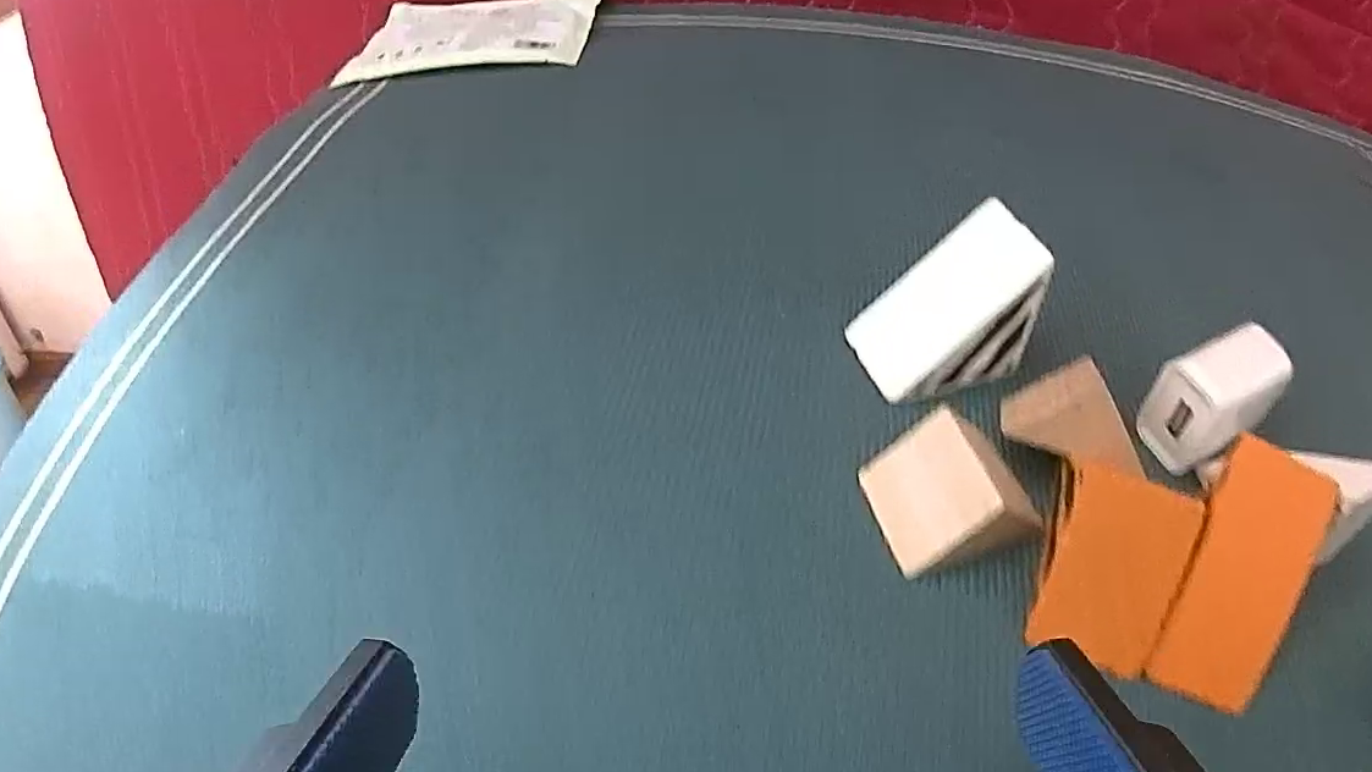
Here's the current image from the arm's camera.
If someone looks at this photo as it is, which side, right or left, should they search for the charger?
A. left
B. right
B

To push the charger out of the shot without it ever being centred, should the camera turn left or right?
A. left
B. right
A

